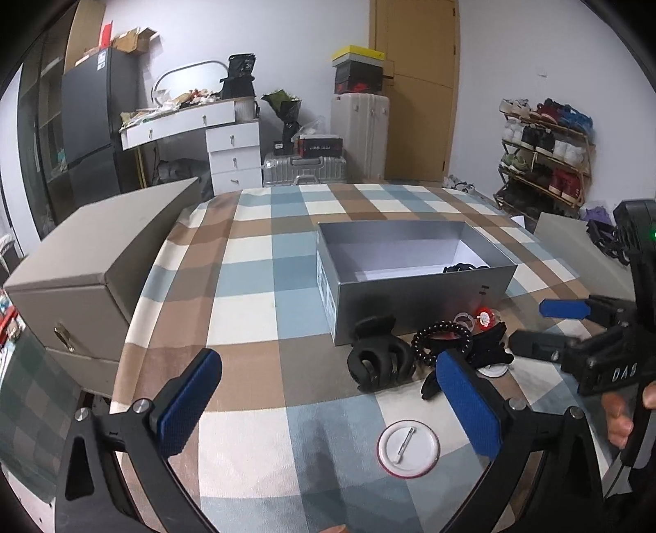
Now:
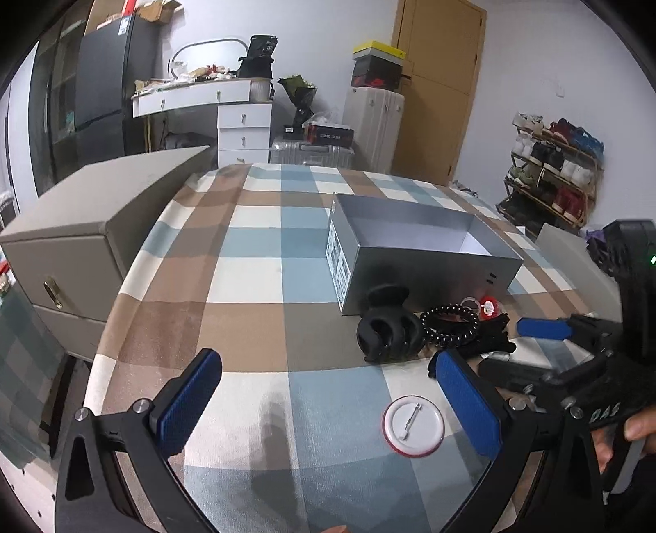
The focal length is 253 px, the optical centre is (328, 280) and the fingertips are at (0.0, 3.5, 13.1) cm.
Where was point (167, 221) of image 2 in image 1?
[162, 264]
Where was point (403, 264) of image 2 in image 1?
[387, 293]
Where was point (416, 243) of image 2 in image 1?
[404, 264]
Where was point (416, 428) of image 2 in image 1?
[410, 451]
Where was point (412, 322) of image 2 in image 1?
[401, 349]
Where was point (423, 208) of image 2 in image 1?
[411, 223]
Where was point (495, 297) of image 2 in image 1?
[490, 307]
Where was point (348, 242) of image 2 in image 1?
[331, 277]
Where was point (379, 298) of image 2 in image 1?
[366, 330]
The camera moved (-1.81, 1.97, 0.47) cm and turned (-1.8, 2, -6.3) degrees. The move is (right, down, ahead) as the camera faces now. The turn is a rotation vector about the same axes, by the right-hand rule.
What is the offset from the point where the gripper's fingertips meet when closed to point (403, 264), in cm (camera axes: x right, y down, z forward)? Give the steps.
Match in image 1: (387, 293)
Lens distortion: small
Corrected for the turn = (387, 293) rotated by (1.8, -2, 6.3) degrees = (376, 291)
Shift in x = 376 - 403 = -27 px
Pixels from centre = 376 - 328 = 48 px
Depth = (focal length × move right - pixels from centre × move ahead) / shift = (253 × (-1.81) - 48 × 0.47) / (-27) = (-457.93 - 22.56) / (-27) = -480.49 / (-27) = 17.8 cm
Right of the camera = (x - centre x) × depth / focal length = (403 - 328) × 17.8 / 253 = 5.3 cm
Down from the camera = (y - centre y) × depth / focal length = (264 - 280) × 17.8 / 253 = -1.1 cm
From the fingertips = (right, down, depth) - fingertips = (5.3, -1.1, 17.8) - (0.0, 3.5, 13.1) = (5.3, -4.6, 4.7) cm
Between the fingers? no
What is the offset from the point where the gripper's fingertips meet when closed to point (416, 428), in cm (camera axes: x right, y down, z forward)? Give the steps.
Match in image 1: (410, 451)
Lens distortion: noticeable, but triangulation still works here
Corrected for the turn = (410, 451) rotated by (1.8, -2, 6.3) degrees = (381, 445)
Shift in x = 381 - 416 = -35 px
Pixels from centre = 381 - 328 = 53 px
Depth = (focal length × move right - pixels from centre × move ahead) / shift = (253 × (-1.81) - 53 × 0.47) / (-35) = (-457.93 - 24.91) / (-35) = -482.84 / (-35) = 13.8 cm
Right of the camera ≈ 5.7 cm
Down from the camera ≈ 9.7 cm
From the fingertips = (right, down, depth) - fingertips = (5.7, 9.7, 13.8) - (0.0, 3.5, 13.1) = (5.7, 6.2, 0.7) cm
Between the fingers? no
